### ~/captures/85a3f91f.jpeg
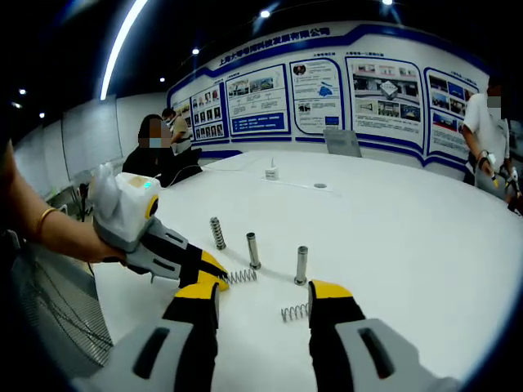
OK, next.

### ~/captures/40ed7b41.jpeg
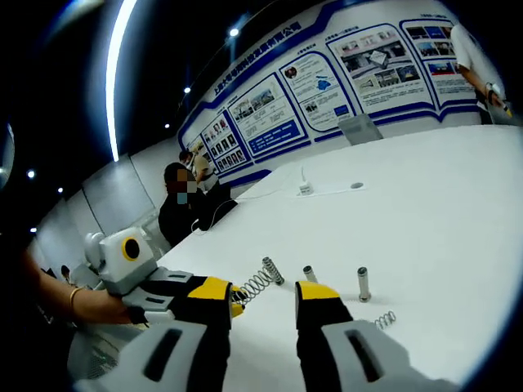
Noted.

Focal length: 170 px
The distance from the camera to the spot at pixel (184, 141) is 4195 mm.
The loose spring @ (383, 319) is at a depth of 125 mm.
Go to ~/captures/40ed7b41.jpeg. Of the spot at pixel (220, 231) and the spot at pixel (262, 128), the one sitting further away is the spot at pixel (262, 128).
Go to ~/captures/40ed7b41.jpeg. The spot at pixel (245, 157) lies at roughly 3203 mm from the camera.
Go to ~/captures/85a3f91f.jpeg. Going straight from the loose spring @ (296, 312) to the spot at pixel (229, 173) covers 639 mm.
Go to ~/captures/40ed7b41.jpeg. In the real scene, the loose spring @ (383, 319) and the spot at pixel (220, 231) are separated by 585 mm, point to point.
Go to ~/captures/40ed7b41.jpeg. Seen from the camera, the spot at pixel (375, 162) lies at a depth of 533 mm.
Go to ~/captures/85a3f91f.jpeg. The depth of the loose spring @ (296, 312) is 161 mm.
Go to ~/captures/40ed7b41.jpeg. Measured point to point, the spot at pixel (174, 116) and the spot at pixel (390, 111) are 4725 mm apart.
